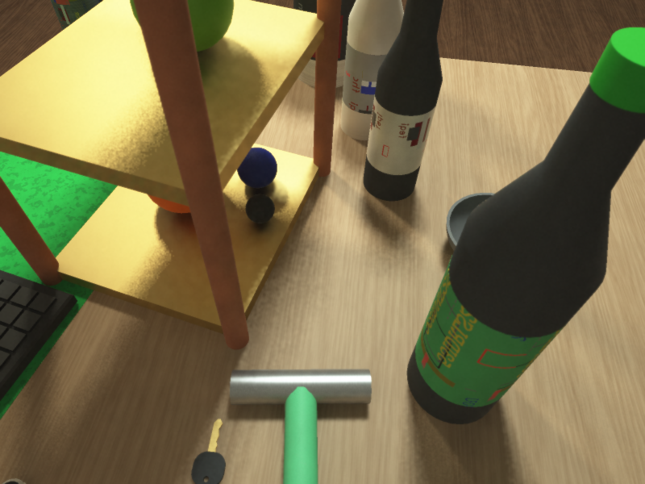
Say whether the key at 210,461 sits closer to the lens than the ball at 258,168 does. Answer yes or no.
yes

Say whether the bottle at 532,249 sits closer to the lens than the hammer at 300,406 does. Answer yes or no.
yes

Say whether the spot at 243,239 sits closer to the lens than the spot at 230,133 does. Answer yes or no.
no

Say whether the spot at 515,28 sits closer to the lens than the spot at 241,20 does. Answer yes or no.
no

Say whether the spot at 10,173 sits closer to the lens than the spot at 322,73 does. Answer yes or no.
no

